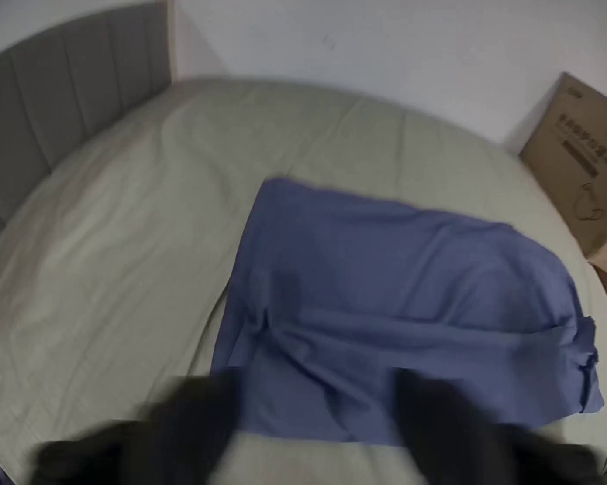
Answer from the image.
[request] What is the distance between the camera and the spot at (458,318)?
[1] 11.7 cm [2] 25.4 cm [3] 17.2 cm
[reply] 2
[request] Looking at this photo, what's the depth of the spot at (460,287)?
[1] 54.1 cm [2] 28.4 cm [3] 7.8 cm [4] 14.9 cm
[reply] 2
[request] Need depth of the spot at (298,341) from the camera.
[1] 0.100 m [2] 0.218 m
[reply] 2
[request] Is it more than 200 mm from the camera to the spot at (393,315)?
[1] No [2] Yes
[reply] 2
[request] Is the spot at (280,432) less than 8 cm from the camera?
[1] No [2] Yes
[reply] 1
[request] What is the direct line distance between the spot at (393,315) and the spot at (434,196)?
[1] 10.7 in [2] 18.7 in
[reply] 1
